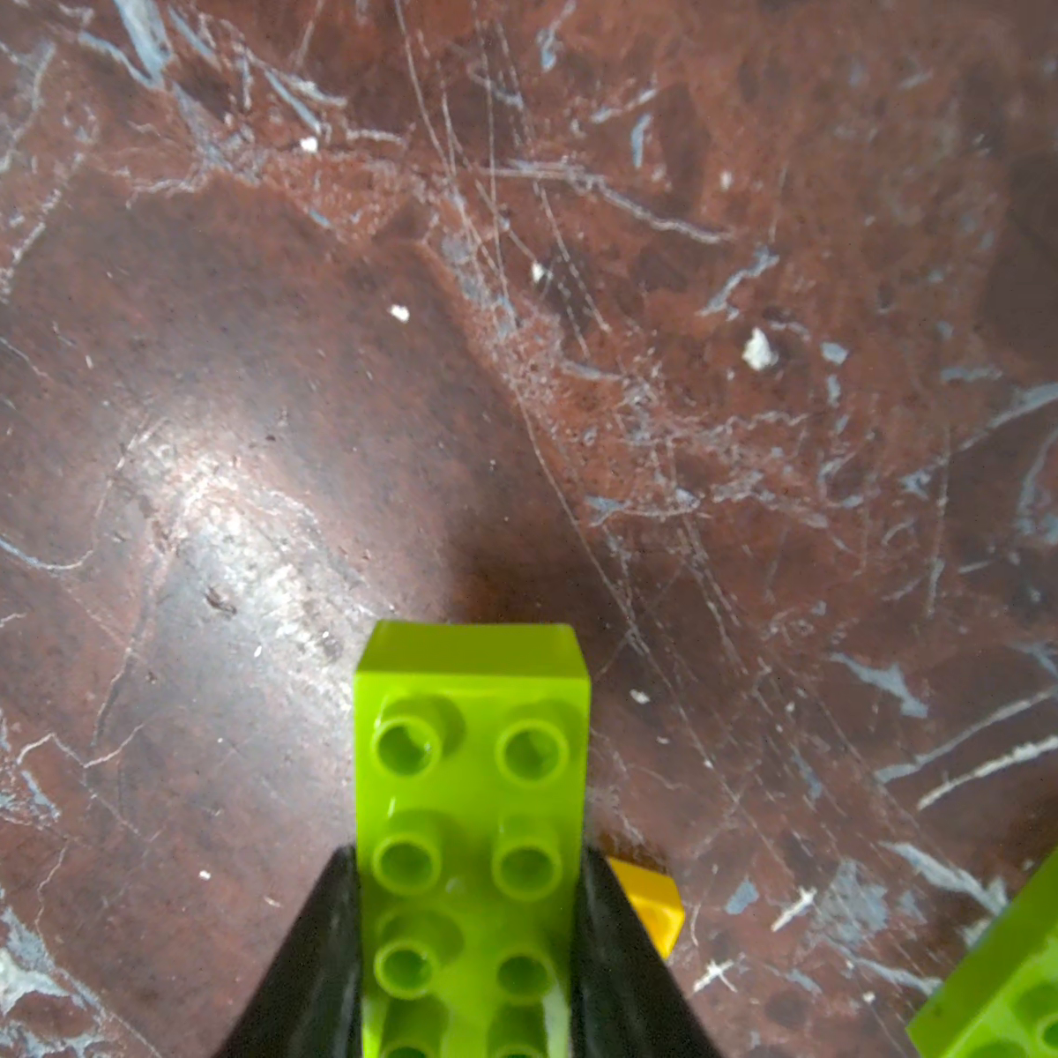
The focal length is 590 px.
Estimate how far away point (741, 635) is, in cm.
11.7
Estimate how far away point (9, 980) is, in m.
0.15
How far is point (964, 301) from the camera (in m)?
0.10
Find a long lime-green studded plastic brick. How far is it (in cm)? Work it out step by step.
Pixel: (466, 696)
Edges: (358, 840), (580, 840)
Apparent span = 580 - 358 = 222 px
Real span ≈ 3.0 cm
Distance = focal length × real span / apparent span = 590 × 3.0 / 222 = 8.0 cm
